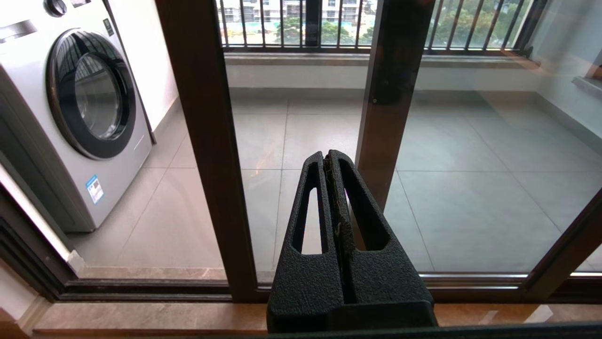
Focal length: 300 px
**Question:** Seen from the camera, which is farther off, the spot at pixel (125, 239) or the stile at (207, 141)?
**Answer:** The spot at pixel (125, 239).

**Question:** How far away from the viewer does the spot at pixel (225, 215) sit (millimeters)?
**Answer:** 751 millimeters.

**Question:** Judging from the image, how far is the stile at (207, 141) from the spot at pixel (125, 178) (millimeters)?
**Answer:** 1022 millimeters.

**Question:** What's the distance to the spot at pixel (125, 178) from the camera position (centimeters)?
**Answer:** 142.0 centimeters.

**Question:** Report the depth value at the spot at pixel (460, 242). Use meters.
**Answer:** 0.875 meters.

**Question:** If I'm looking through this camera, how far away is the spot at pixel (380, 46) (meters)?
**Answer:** 0.515 meters.

